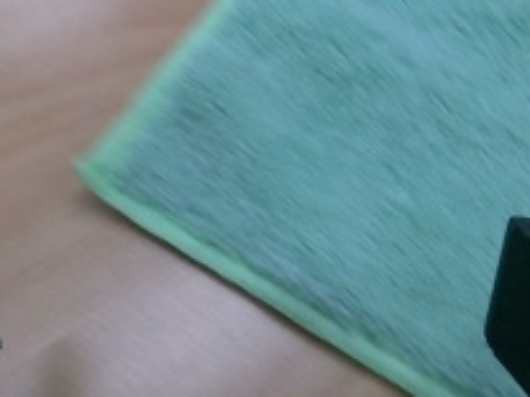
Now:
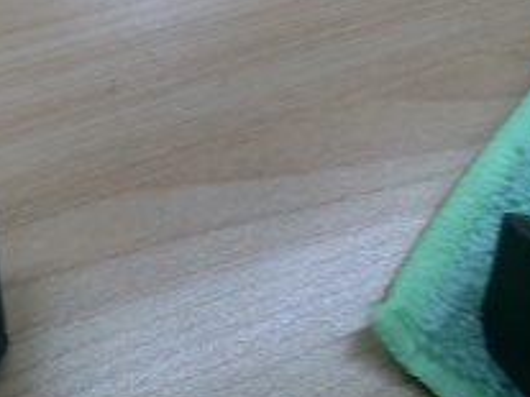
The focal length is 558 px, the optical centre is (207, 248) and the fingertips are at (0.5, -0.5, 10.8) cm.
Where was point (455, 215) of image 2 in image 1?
[139, 98]
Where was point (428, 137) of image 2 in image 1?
[133, 54]
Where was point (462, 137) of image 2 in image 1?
[155, 50]
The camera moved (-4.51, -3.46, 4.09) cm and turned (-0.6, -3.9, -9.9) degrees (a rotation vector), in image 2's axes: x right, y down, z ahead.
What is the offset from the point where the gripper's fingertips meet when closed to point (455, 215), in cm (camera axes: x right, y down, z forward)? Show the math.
Match in image 1: (139, 98)
Lens distortion: small
Corrected for the turn = (139, 98) rotated by (0.6, 3.9, 9.9) degrees = (204, 86)
Disparity in x = 204 - 455 = -251 px
Pixels from centre = 204 - 207 = -3 px
Depth = (focal length · move right - pixels from centre · move ahead) / disparity = (558 · (-4.51) - (-3) · 4.09) / (-251) = (-2516.58 - (-12.27)) / (-251) = -2504.31 / (-251) = 10.0 cm
Right of the camera = (x - centre x) · depth / focal length = (455 - 207) · 10.0 / 558 = 4.4 cm
Down from the camera = (y - centre y) · depth / focal length = (215 - 248) · 10.0 / 558 = -0.6 cm
Offset = (right, down, depth) - fingertips = (4.4, -0.6, 10.0) - (0.5, -0.5, 10.8) = (3.9, -0.1, -0.8) cm
Between the fingers? maybe
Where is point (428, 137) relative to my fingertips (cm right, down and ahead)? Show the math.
Match in image 1: (133, 54)
Lens distortion: small
Corrected for the turn = (133, 54) rotated by (0.6, 3.9, 9.9) degrees = (206, 42)
Disparity in x = 206 - 428 = -222 px
Pixels from centre = 206 - 207 = -1 px
Depth = (focal length · move right - pixels from centre · move ahead) / disparity = (558 · (-4.51) - (-1) · 4.09) / (-222) = (-2516.58 - (-4.09)) / (-222) = -2512.49 / (-222) = 11.3 cm
Right of the camera = (x - centre x) · depth / focal length = (428 - 207) · 11.3 / 558 = 4.5 cm
Down from the camera = (y - centre y) · depth / focal length = (137 - 248) · 11.3 / 558 = -2.2 cm
Offset = (right, down, depth) - fingertips = (4.5, -2.2, 11.3) - (0.5, -0.5, 10.8) = (4.0, -1.7, 0.5) cm
Between the fingers? maybe
